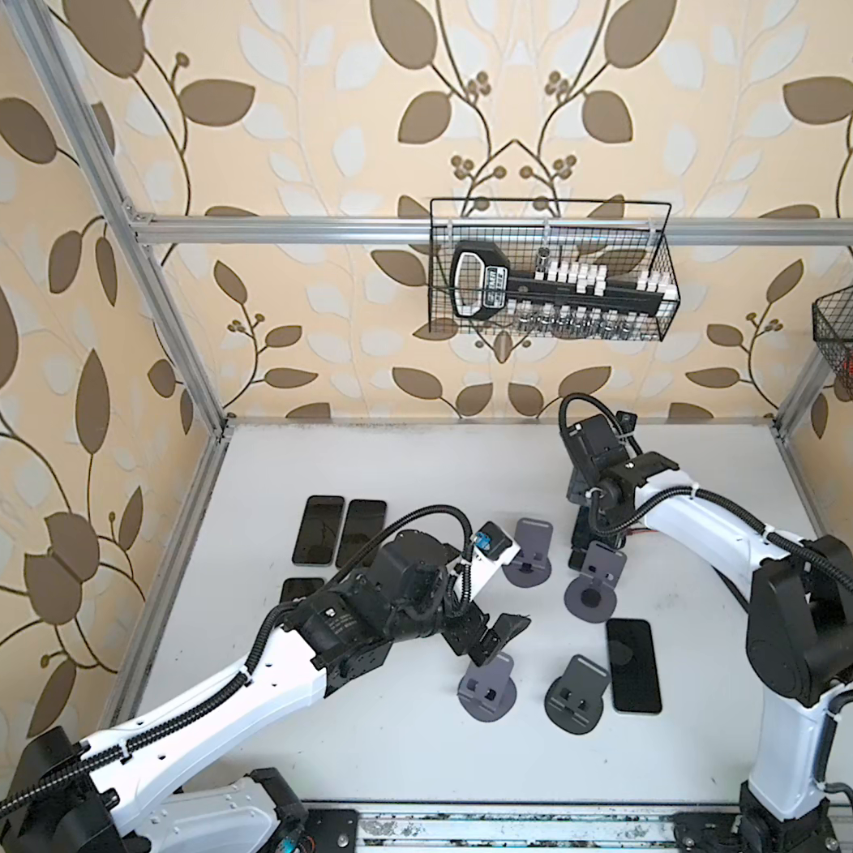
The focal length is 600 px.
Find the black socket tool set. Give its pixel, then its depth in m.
(484, 285), 0.862 m
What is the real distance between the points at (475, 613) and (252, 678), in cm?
24.5
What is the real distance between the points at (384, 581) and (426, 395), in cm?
70.7
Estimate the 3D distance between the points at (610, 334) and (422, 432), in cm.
45.9
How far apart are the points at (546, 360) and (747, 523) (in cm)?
64.4
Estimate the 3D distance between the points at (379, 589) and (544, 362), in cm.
70.7
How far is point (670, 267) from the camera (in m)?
0.88
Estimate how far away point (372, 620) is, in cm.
58.0
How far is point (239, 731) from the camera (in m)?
0.48
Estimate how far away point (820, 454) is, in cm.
116.8
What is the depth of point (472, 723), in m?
0.86
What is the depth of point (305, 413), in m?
1.25
